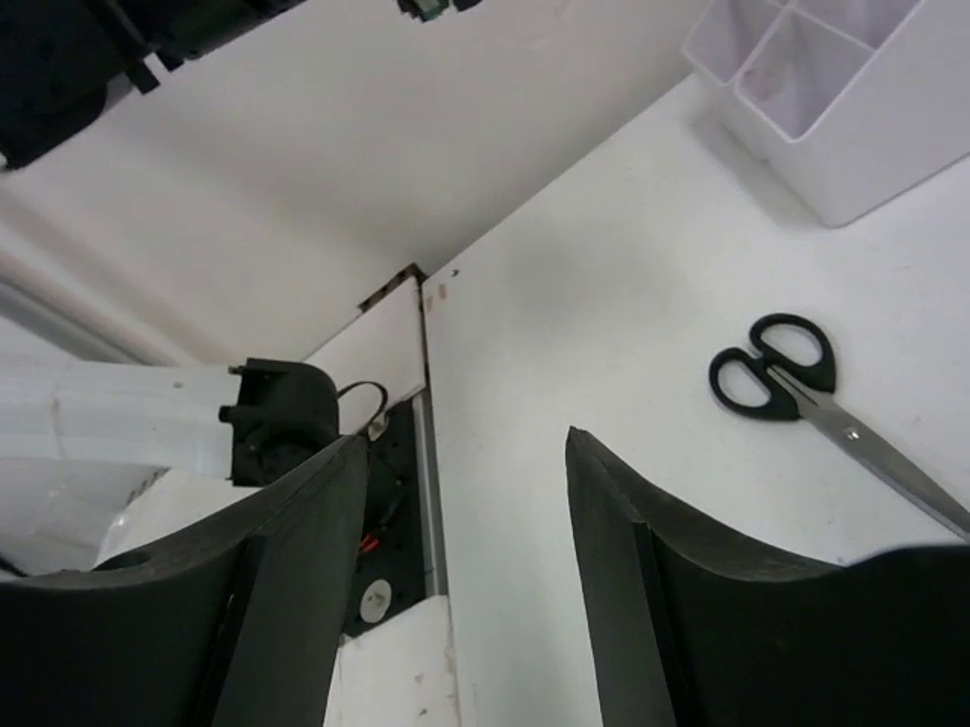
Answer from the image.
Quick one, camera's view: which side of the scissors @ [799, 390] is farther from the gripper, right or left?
right
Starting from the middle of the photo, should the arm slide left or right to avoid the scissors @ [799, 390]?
left
